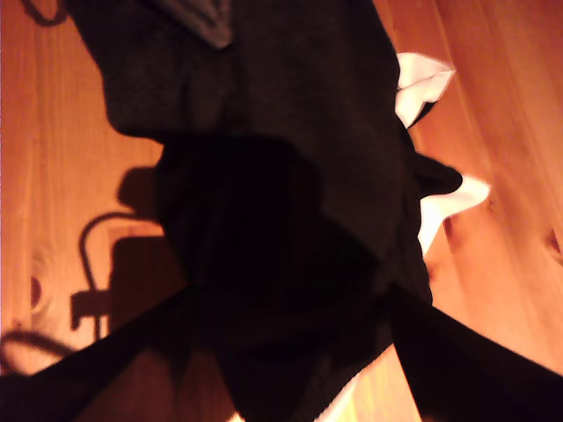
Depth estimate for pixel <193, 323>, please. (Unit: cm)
12.4 centimeters

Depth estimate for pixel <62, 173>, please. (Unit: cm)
25.9 centimeters

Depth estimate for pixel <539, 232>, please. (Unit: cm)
31.8 centimeters

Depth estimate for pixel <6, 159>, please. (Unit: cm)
25.5 centimeters

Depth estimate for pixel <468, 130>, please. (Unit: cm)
33.2 centimeters

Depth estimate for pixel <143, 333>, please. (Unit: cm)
9.5 centimeters

